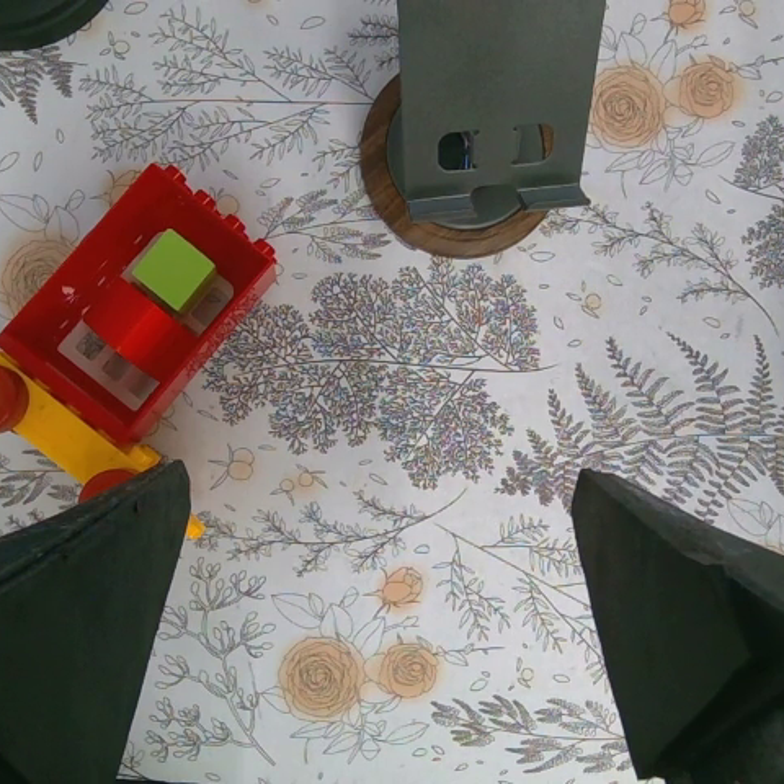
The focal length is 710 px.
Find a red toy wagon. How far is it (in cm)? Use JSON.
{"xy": [79, 376], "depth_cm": 30.1}
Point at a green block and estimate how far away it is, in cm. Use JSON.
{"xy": [173, 270], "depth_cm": 29.1}
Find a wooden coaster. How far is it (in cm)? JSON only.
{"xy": [458, 244], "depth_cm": 32.2}
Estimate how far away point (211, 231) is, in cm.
29.3
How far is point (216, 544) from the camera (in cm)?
32.3
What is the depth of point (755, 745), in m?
0.078
